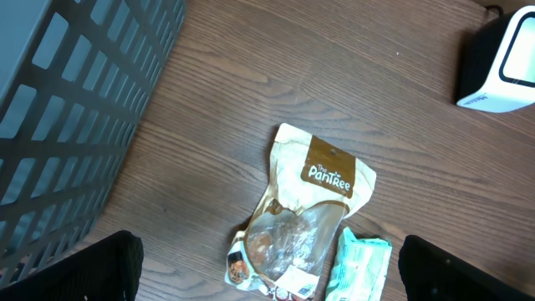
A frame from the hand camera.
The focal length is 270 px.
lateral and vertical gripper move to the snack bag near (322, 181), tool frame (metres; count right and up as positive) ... (0.065, -0.106)
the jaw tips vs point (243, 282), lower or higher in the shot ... higher
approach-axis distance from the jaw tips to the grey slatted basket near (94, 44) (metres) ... 0.111
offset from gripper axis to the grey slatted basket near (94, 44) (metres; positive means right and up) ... (-0.110, 0.058)
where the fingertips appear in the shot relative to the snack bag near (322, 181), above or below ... below
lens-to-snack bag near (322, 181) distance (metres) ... 0.331
